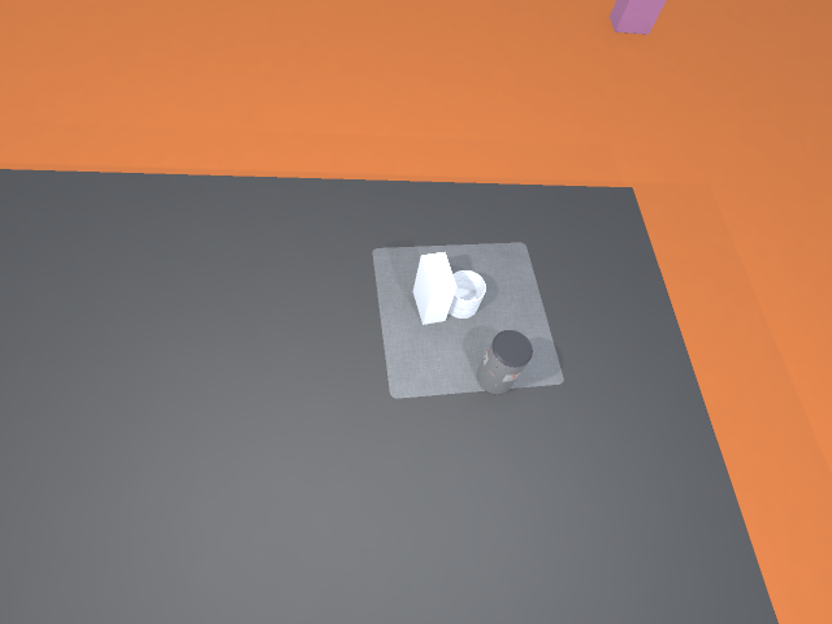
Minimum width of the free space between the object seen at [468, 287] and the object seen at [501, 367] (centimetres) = 9
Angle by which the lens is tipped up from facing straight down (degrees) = 31
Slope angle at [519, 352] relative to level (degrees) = 0
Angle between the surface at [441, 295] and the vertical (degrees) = 1
